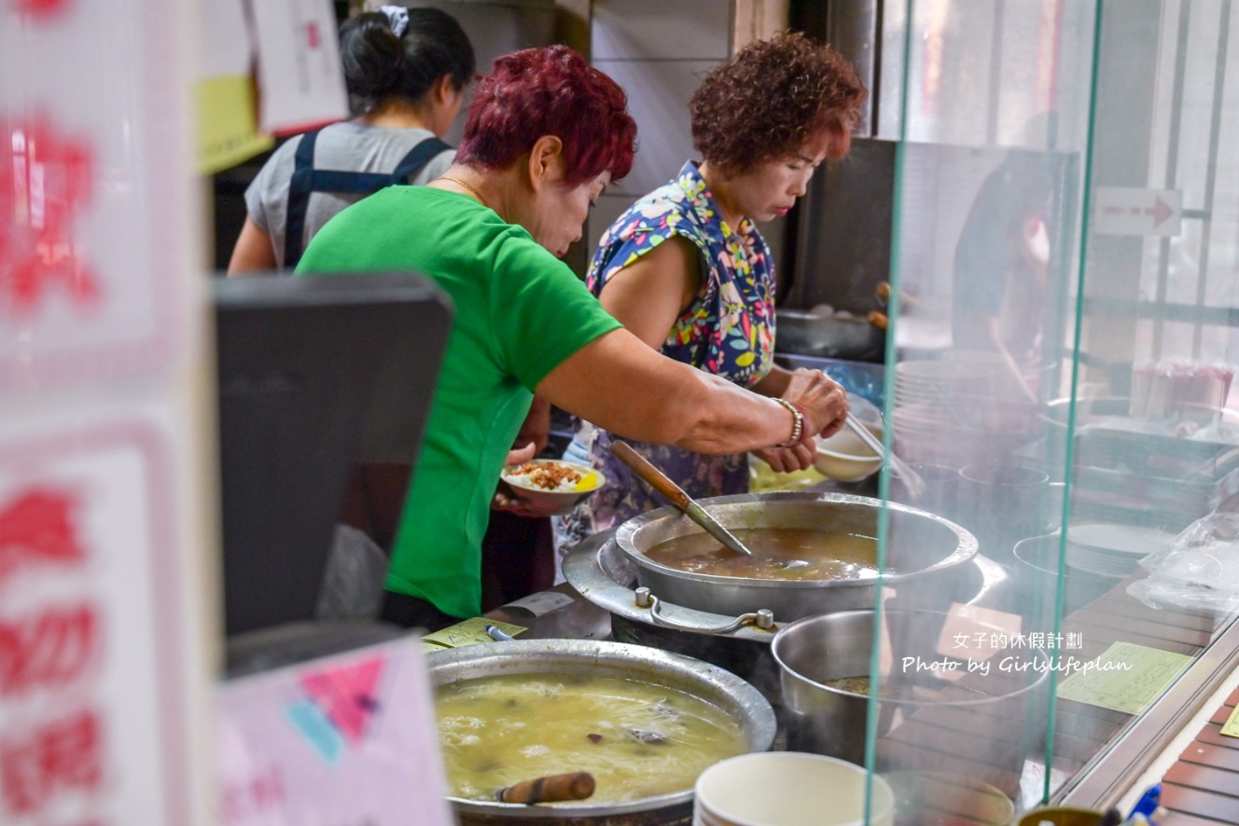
The metal ladle located at (676,495) lies at roughly 2.61 m from the camera.
